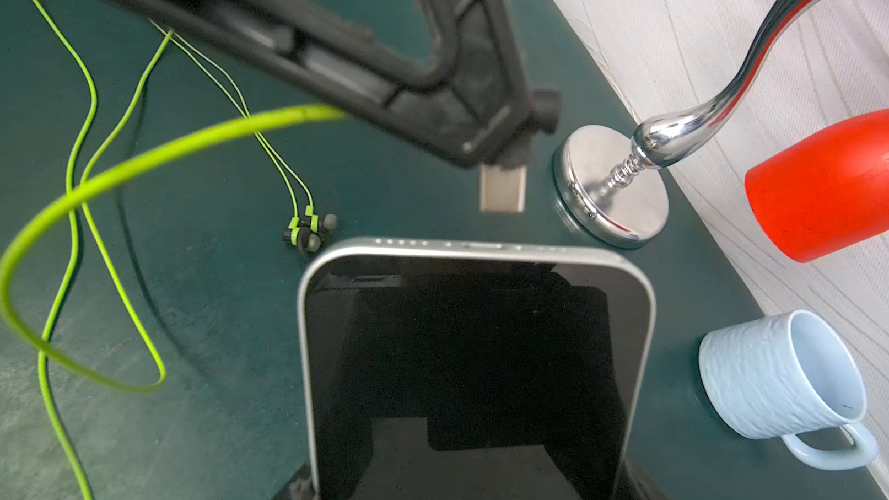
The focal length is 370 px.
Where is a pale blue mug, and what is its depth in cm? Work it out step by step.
Position in the image: (780, 372)
Edge pixels: (768, 316), (800, 460)
Apparent size = sqrt((800 - 768)**2 + (460 - 316)**2) = 148 px
True size ~ 13.5 cm
Depth = focal length * true size / apparent size = 370 * 13.5 / 148 = 33.8 cm
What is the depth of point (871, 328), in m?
0.424
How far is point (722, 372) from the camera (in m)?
0.368
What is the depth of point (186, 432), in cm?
21.2
